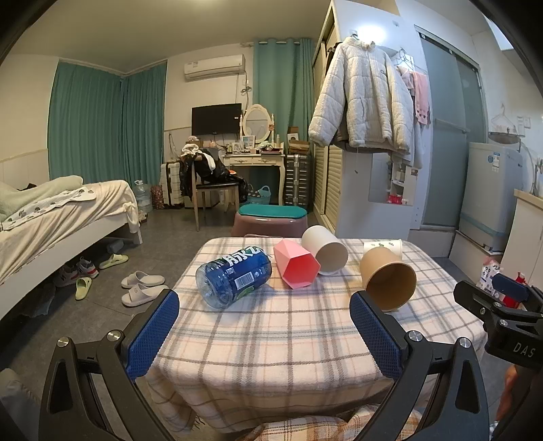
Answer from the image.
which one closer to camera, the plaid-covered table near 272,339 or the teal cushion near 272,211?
the plaid-covered table
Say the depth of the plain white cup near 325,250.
roughly 36.3 cm
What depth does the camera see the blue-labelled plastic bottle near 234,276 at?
roughly 28.9 cm
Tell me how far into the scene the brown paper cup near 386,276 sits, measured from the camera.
roughly 31.9 cm
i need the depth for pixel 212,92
roughly 243.6 cm
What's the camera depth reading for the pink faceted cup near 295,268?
roughly 33.4 cm
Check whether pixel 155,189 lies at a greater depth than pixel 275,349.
yep
